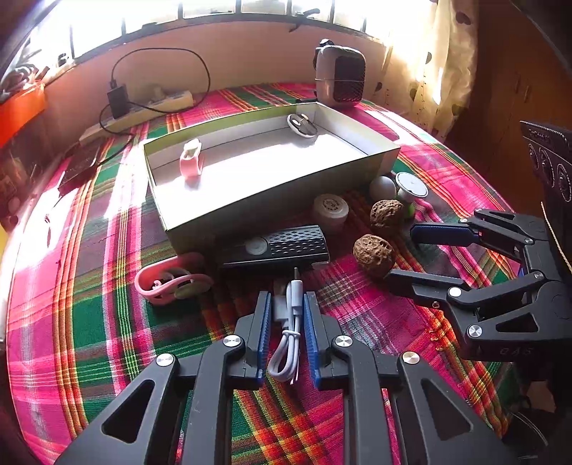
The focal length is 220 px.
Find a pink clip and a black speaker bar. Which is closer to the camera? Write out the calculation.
Pink clip: pixel (191, 161), depth ~ 18.5 cm
Black speaker bar: pixel (279, 247), depth ~ 12.9 cm
Comparison: 12.9 < 18.5
Closer: black speaker bar
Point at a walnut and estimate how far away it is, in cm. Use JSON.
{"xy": [374, 252], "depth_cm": 13.1}
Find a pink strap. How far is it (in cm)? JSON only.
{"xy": [168, 281], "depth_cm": 12.1}
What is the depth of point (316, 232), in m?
0.138
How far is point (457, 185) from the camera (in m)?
0.245
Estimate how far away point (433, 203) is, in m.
0.206
